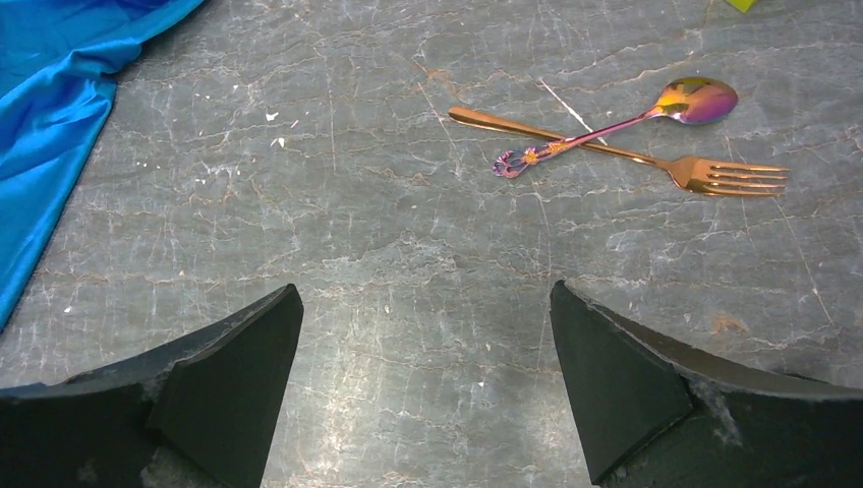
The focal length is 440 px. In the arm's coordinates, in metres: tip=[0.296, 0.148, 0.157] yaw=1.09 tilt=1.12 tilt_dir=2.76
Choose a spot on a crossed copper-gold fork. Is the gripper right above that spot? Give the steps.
Crossed copper-gold fork: pixel (621, 153)
Going straight down, the gripper lands at: (468, 319)
Offset right in the image ~ 0.105 m
Offset up in the image ~ 0.109 m
Image right, in the arm's axes = (cos(yaw), sin(yaw)) = (cos(1.09), sin(1.09)) = (0.462, 0.887)
Image up, in the arm's axes = (-sin(yaw), cos(yaw)) = (-0.887, 0.462)
Move = offset right * image right + offset up * image up = 0.105 * (0.462, 0.887) + 0.109 * (-0.887, 0.462) = (-0.048, 0.143) m
Goal = tip + move = (0.296, 0.148) + (-0.048, 0.143) = (0.248, 0.291) m
Distance to move = sqrt((-0.048)**2 + 0.143**2) = 0.151 m
Lined up (within 0.02 m)? 0.151 >= 0.02, so no
